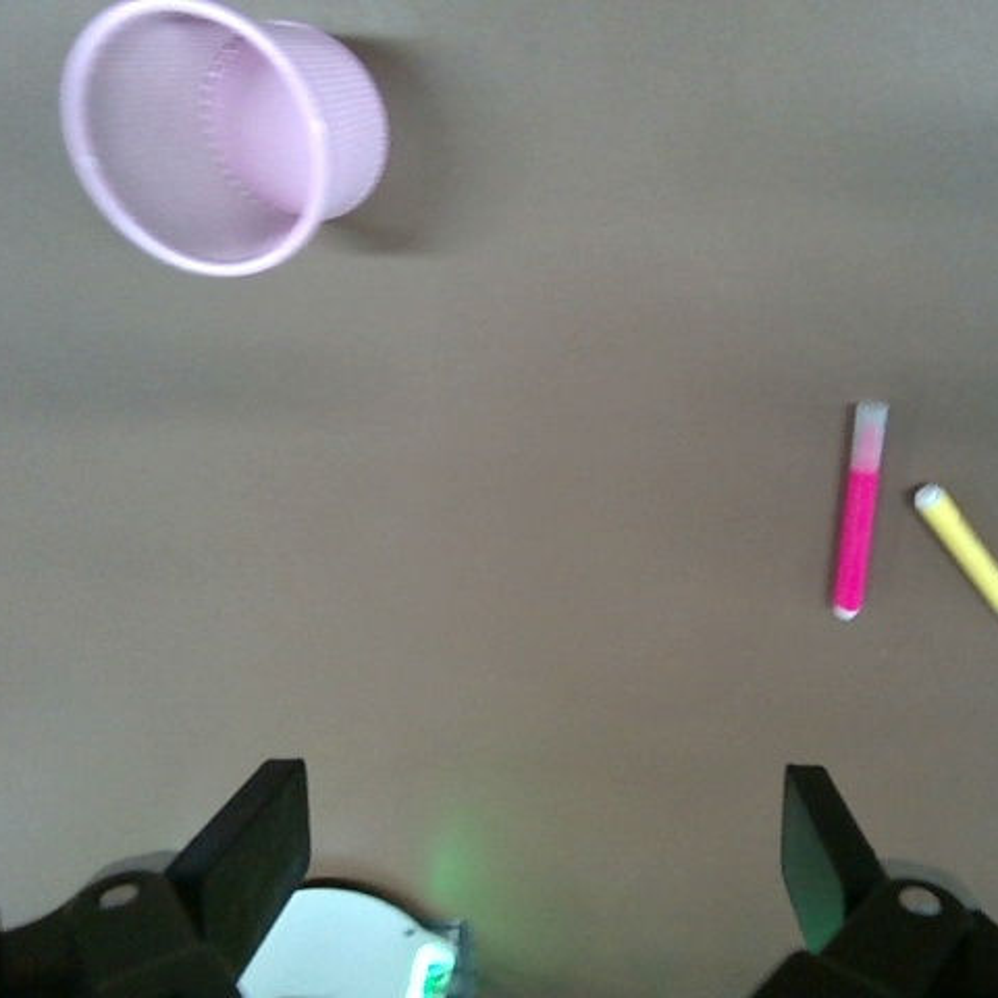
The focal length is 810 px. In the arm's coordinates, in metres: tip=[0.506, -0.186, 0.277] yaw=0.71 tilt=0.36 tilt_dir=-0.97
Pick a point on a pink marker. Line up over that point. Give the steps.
Pink marker: at (870, 414)
Spot straight below the gripper: (596, 392)
Error right in the picture ≈ 0.142 m
Error up in the picture ≈ -0.013 m
Picture right, in the arm's axes = (cos(yaw), sin(yaw)) = (cos(0.71), sin(0.71)) = (0.758, 0.652)
Picture up, in the arm's axes = (-sin(yaw), cos(yaw)) = (-0.652, 0.758)
Move = error right × picture right + error up × picture up = 0.142 × (0.758, 0.652) + (-0.013) × (-0.652, 0.758) = (0.116, 0.083) m
Goal = tip + move = (0.506, -0.186) + (0.116, 0.083) = (0.622, -0.103) m
Distance to move = √(0.116² + 0.083²) = 0.143 m
Lined up already (within 0.02 m)? 0.143 ≥ 0.02, so no
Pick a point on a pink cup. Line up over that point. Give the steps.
Pink cup: at (223, 134)
Spot straight below the gripper: (596, 392)
Error right in the picture ≈ -0.165 m
Error up in the picture ≈ 0.126 m
Picture right, in the arm's axes = (cos(yaw), sin(yaw)) = (cos(0.71), sin(0.71)) = (0.758, 0.652)
Picture up, in the arm's axes = (-sin(yaw), cos(yaw)) = (-0.652, 0.758)
Move = error right × picture right + error up × picture up = -0.165 × (0.758, 0.652) + 0.126 × (-0.652, 0.758) = (-0.207, -0.012) m
Goal = tip + move = (0.506, -0.186) + (-0.207, -0.012) = (0.299, -0.198) m
Distance to move = √((-0.207)² + (-0.012)²) = 0.207 m
Lined up already (within 0.02 m)? 0.207 ≥ 0.02, so no
